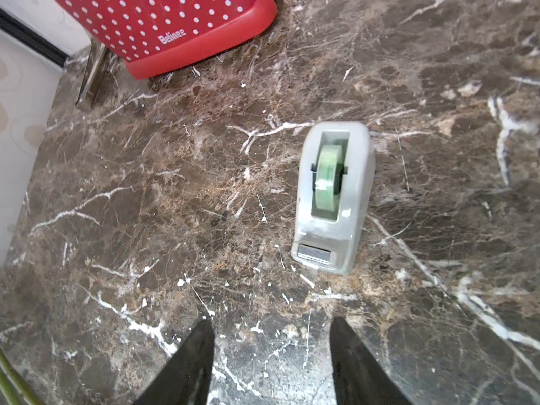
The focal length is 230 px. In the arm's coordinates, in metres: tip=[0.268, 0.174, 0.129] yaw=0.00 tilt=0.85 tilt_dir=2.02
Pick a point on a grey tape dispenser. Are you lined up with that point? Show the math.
Grey tape dispenser: at (333, 196)
Where the gripper would land, going straight down: (335, 299)
Offset right in the picture: about 0.014 m
Offset up in the picture: about 0.074 m
Picture right, in the arm's axes = (cos(yaw), sin(yaw)) = (cos(0.00), sin(0.00)) = (1.000, 0.000)
Picture up, in the arm's axes = (-sin(yaw), cos(yaw)) = (0.000, 1.000)
Move = offset right * picture right + offset up * picture up = 0.014 * (1.000, 0.000) + 0.074 * (0.000, 1.000) = (0.014, 0.074) m
Goal = tip + move = (0.268, 0.174) + (0.014, 0.074) = (0.282, 0.248) m
Length of the move = sqrt(0.014^2 + 0.074^2) = 0.075 m
Lined up (within 0.02 m)? 0.075 >= 0.02, so no
